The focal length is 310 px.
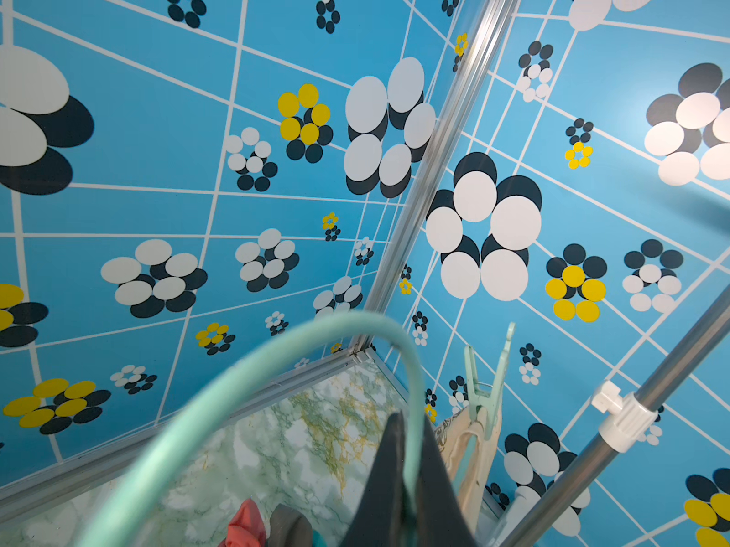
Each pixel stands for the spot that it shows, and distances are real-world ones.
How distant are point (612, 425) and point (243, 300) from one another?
52.1 centimetres

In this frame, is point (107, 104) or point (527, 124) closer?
point (107, 104)

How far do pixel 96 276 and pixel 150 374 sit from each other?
0.621ft

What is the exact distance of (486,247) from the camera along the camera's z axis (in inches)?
22.22

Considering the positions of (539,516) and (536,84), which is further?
(536,84)

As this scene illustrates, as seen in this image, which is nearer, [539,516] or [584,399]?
[539,516]

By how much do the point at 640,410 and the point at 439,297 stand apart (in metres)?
0.412

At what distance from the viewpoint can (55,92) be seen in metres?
0.288

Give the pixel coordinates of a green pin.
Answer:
(482, 393)

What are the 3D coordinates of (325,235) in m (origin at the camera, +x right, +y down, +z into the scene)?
(-0.067, -0.067, 0.567)

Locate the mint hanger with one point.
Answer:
(351, 320)

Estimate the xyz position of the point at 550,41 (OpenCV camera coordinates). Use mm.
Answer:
(299, -350, 441)

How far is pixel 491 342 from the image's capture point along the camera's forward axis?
584 mm

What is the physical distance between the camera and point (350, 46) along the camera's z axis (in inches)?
15.70

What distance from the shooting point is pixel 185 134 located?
1.170 feet

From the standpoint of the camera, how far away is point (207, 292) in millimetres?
492

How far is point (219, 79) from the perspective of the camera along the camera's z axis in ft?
1.126

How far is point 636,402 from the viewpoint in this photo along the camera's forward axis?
263mm

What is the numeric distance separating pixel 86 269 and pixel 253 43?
29.9 cm
